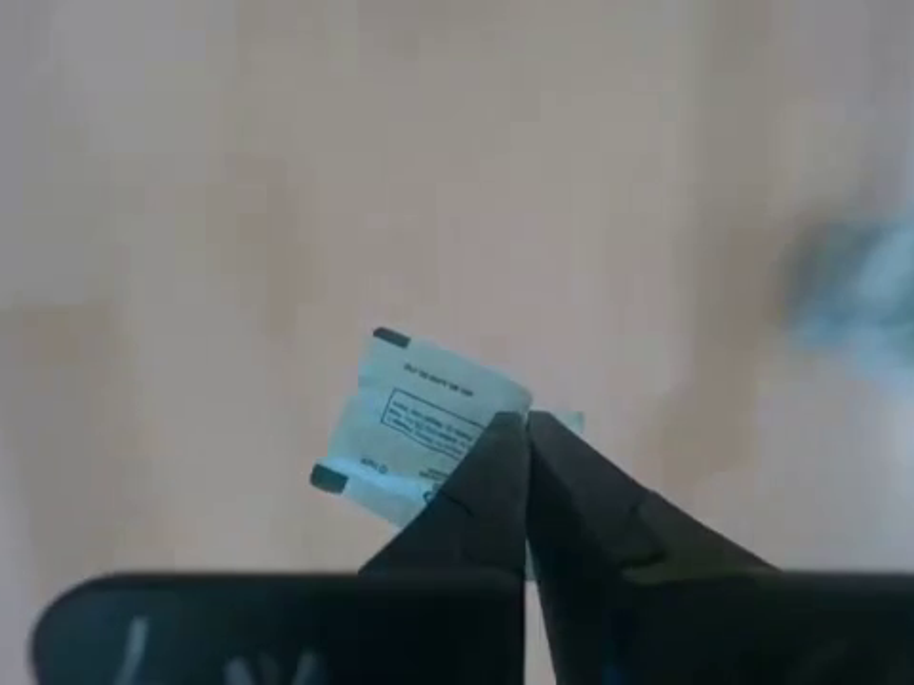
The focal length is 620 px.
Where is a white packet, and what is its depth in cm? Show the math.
Pixel: (410, 442)
Edges: (379, 514), (458, 355)
Size in pixels = √((458 − 379)² + (514 − 355)²) = 178 px
Real size ≈ 3.3 cm
Depth = focal length × real size / size in pixels = 620 × 3.3 / 178 = 11.5 cm
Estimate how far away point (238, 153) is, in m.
0.206
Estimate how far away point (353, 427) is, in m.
0.119
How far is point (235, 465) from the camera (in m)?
0.231
